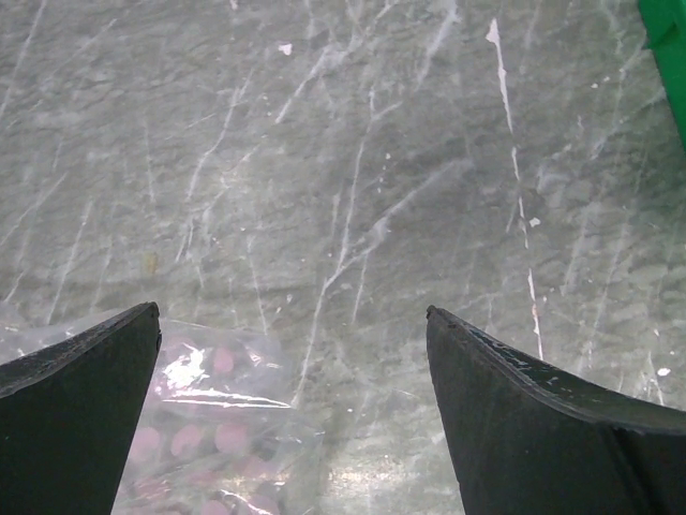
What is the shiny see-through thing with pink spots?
It is a clear plastic bag.
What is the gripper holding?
Nothing; it's open and empty
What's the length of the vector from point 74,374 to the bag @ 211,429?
31.2 cm
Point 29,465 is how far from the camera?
7.7 cm
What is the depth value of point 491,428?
9.8 cm
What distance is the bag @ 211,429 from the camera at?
37.6 cm
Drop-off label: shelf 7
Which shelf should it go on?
Shelf 7
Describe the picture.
Two dark gripper fingers are open above a grey marble-patterned surface, with a clear plastic bag with pink spots at the lower left and part of a green object at the upper right.
